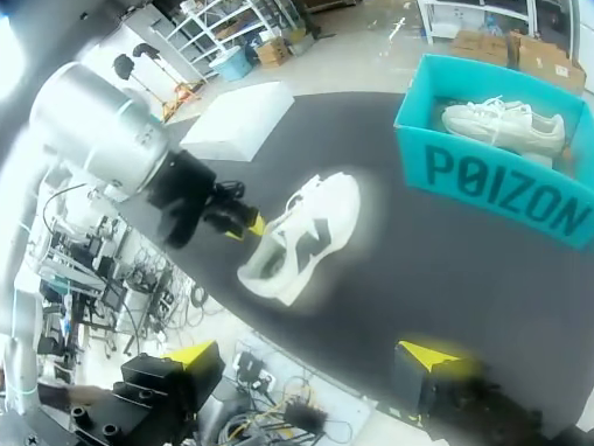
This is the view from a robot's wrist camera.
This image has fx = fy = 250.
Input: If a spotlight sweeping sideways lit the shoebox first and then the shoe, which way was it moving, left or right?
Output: Left
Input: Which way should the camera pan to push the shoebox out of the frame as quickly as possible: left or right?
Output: Left
